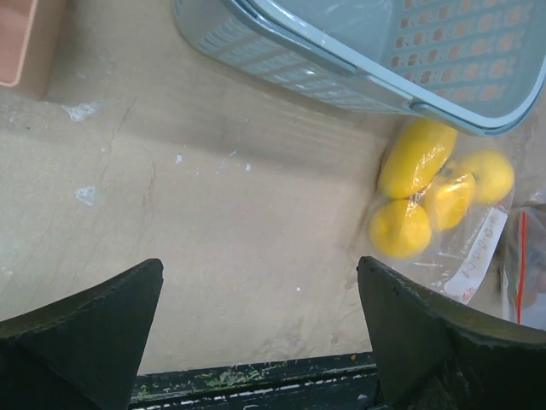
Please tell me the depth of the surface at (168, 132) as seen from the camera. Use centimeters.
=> 30.6 centimeters from the camera.
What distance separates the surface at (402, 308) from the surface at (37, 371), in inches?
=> About 3.6 inches.
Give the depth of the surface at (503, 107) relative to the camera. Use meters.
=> 0.260 meters, roughly.
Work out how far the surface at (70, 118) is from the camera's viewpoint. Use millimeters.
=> 269 millimeters, roughly.
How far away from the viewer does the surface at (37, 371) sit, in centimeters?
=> It's 7.0 centimeters away.
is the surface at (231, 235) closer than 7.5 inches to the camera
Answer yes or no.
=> no
